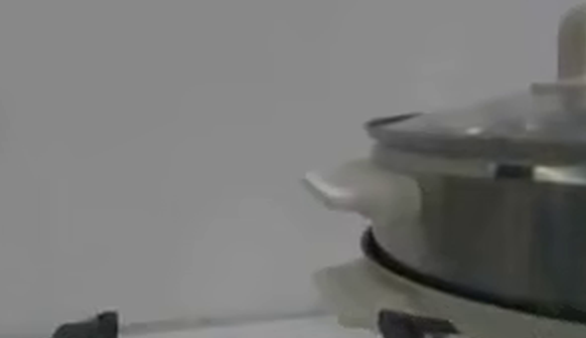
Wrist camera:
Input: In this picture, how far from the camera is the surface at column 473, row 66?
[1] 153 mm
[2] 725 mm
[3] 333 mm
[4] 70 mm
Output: 2
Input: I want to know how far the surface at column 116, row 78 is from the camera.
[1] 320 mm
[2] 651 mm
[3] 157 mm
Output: 2
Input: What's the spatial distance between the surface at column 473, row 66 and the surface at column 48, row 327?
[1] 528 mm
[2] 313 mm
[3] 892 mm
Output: 1
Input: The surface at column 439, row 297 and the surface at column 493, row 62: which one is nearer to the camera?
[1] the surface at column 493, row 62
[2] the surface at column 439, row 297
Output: 2
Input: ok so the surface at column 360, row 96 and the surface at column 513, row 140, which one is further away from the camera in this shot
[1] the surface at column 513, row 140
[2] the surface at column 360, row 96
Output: 2
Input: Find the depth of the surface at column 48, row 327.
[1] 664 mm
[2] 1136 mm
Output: 1
